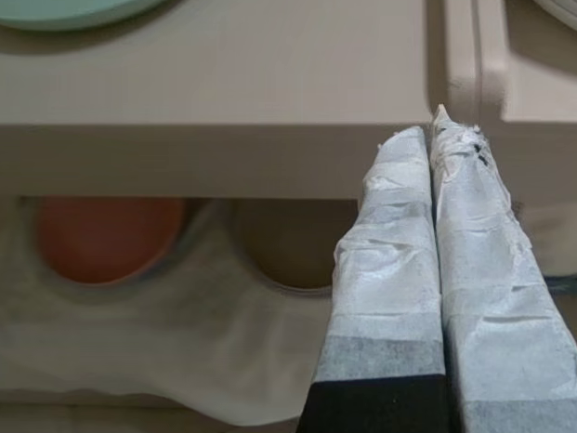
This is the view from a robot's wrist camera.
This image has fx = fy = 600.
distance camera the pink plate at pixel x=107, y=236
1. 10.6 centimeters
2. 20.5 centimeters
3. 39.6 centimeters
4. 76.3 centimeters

4

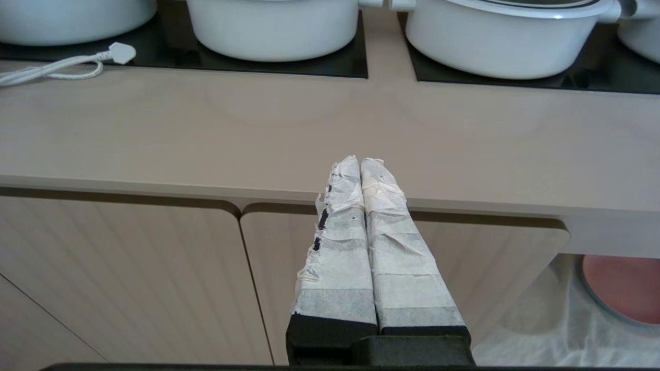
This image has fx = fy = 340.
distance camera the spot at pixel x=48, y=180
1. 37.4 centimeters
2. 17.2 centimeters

1

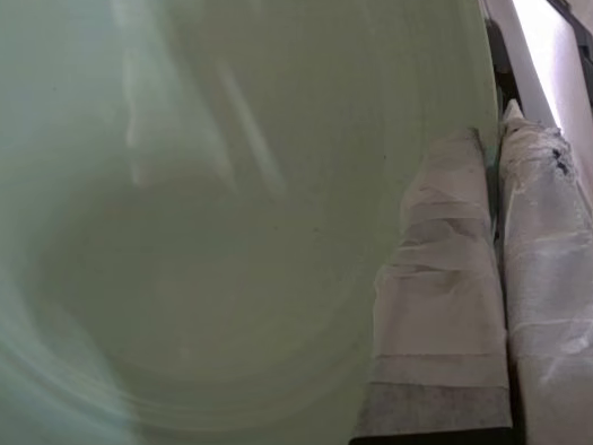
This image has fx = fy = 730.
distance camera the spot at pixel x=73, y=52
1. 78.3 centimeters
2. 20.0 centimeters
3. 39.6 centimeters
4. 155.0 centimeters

2

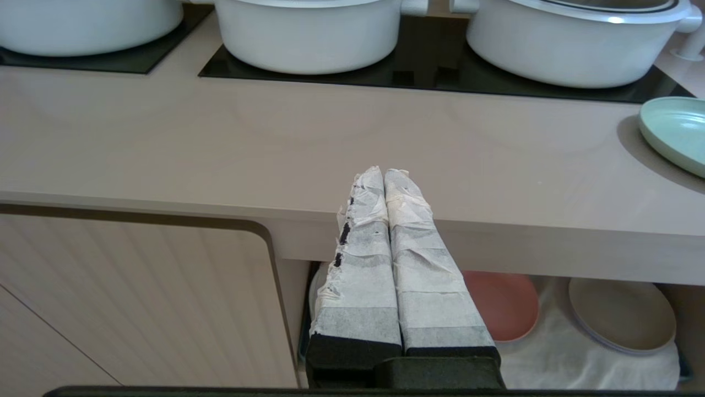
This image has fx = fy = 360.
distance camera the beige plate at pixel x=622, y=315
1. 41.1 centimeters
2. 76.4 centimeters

2

